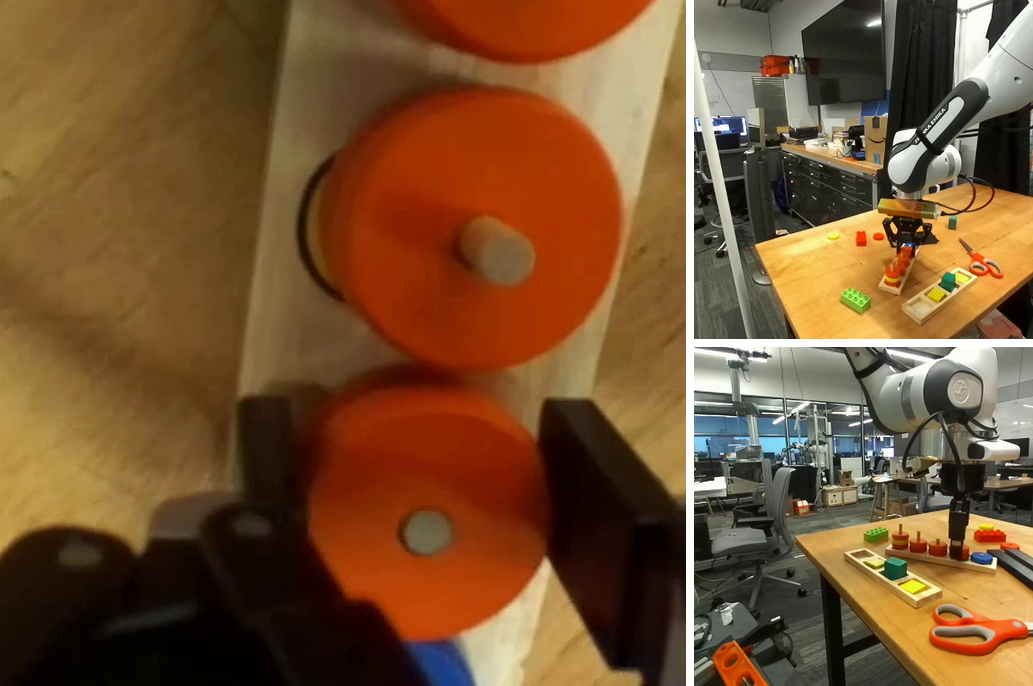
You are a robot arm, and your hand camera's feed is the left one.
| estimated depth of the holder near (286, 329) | 16.9 centimeters |
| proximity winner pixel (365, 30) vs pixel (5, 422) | pixel (365, 30) |
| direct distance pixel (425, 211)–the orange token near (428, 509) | 4.0 centimeters |
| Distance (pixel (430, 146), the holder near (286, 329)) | 3.8 centimeters |
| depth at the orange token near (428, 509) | 15.8 centimeters |
